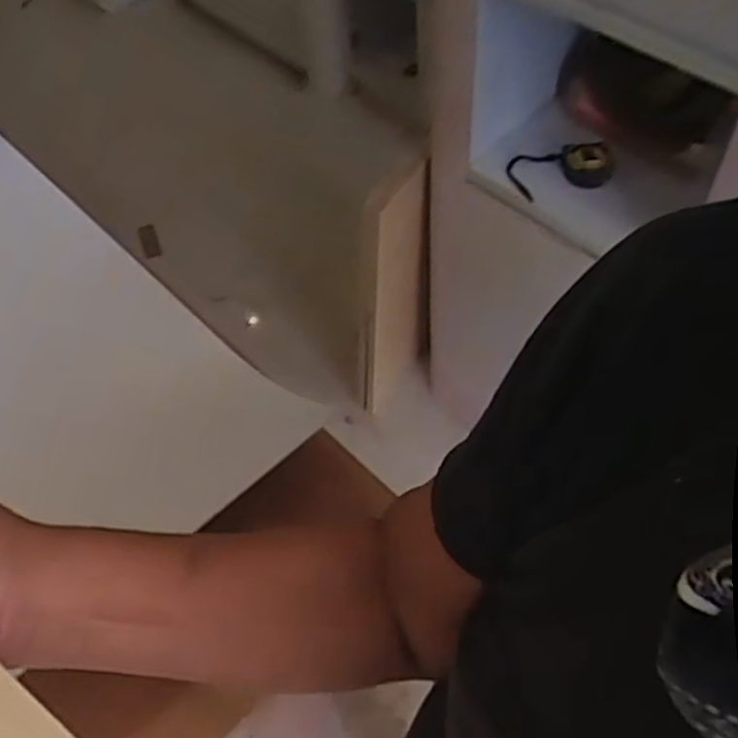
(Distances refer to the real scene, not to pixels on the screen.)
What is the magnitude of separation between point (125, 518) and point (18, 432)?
0.202m

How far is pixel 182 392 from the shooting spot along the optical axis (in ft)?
3.447

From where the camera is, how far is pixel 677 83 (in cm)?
108.8

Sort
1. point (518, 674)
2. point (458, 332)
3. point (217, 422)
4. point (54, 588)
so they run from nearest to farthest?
point (518, 674) → point (54, 588) → point (217, 422) → point (458, 332)

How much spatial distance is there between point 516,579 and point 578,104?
1054 mm

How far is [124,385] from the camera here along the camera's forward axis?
1026mm

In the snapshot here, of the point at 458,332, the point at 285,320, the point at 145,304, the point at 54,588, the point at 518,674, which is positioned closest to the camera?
the point at 518,674

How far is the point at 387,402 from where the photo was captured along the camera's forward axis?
1858 mm

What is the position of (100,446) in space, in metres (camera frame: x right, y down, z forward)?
(-0.374, 0.107, 1.080)

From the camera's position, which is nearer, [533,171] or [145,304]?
[145,304]

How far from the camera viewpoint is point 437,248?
4.896 feet

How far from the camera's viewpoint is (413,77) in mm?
2727

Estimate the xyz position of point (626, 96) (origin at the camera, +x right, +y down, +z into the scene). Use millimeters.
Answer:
(365, -386, 1100)

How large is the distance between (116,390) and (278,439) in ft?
0.817

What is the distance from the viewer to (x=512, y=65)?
1.198 metres

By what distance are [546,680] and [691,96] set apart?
102.8 centimetres

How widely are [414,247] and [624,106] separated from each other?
1.598 ft

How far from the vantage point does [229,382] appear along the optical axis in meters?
1.069

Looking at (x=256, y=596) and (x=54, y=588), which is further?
(x=256, y=596)

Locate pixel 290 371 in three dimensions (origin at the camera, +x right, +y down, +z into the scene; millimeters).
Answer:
(-218, 7, 2163)

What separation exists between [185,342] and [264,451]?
243 millimetres

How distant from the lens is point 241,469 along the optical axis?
116.8 cm

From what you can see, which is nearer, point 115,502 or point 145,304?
point 145,304
